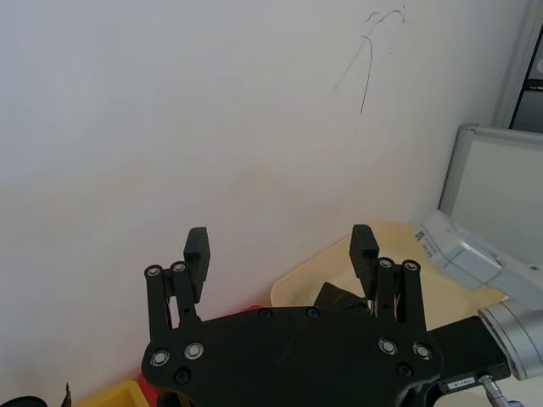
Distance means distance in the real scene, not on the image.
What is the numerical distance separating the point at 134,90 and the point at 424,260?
23.05 inches

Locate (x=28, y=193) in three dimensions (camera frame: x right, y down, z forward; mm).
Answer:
(-191, -11, 259)

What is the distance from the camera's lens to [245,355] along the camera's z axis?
0.336ft

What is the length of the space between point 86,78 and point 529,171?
88.2 centimetres

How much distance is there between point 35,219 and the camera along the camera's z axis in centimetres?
26.9

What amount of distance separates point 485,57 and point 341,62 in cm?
55.0

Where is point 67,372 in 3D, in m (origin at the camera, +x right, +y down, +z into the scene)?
(-0.209, 0.169, 0.338)

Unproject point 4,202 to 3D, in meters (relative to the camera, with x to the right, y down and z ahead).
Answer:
(-0.203, -0.004, 0.251)

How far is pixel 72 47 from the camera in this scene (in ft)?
0.804

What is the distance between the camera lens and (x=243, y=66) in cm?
34.9

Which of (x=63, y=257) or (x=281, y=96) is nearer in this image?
(x=63, y=257)

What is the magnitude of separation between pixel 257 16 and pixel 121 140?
0.610 ft

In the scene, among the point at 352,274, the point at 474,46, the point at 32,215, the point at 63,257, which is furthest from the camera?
the point at 474,46

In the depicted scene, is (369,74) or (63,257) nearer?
(63,257)

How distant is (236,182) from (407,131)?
16.07 inches

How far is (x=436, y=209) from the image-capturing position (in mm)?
911

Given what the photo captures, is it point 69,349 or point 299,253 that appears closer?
point 69,349

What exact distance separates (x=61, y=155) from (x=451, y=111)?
77.7 cm

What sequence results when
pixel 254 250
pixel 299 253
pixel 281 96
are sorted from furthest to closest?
pixel 299 253
pixel 254 250
pixel 281 96

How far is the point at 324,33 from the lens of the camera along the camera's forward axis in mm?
410

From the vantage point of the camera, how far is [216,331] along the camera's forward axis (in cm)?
11.0

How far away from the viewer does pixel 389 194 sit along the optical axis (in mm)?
686

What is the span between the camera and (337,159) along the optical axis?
521 mm
